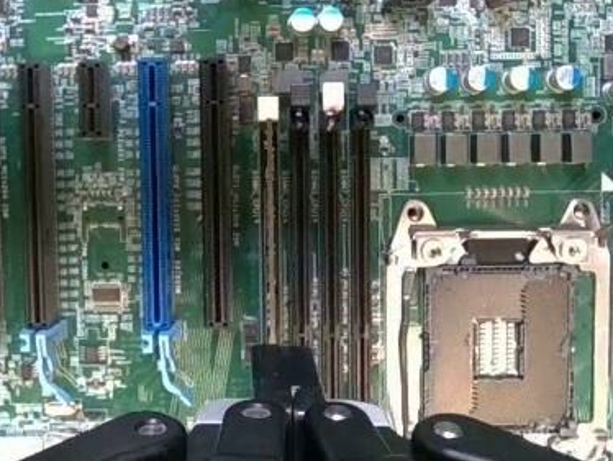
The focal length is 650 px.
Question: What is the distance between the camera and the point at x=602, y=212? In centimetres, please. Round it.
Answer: I'd say 23 cm.

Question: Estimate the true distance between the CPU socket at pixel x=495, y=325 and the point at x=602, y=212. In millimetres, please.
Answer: Best guess: 53 mm.

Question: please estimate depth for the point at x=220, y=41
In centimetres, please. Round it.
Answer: 22 cm from the camera.

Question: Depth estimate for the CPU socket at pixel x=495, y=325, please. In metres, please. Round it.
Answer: The depth is 0.23 m.

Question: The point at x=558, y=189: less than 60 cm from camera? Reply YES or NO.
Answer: YES

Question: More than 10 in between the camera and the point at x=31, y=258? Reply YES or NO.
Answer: NO

